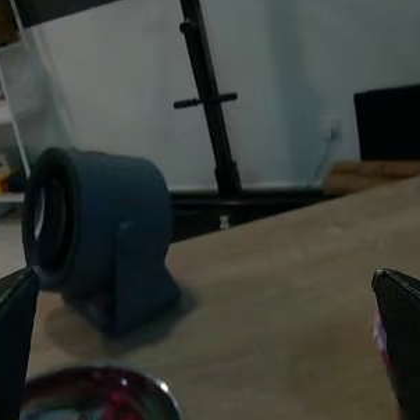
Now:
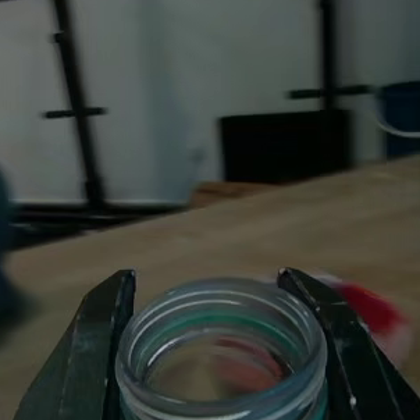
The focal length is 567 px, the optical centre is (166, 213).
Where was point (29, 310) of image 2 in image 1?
[187, 303]
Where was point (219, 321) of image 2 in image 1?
moved
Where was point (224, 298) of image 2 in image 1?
moved
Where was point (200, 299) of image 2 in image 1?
moved
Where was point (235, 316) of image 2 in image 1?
moved
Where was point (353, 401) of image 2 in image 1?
on the gripper
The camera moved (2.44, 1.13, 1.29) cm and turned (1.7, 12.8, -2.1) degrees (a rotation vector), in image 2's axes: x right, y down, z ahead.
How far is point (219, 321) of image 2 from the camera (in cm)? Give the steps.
Match in image 1: it moved, so can't triangulate
Estimated depth ≈ 8.6 cm
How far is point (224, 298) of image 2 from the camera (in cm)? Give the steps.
Match in image 1: it moved, so can't triangulate
Estimated depth ≈ 8.6 cm
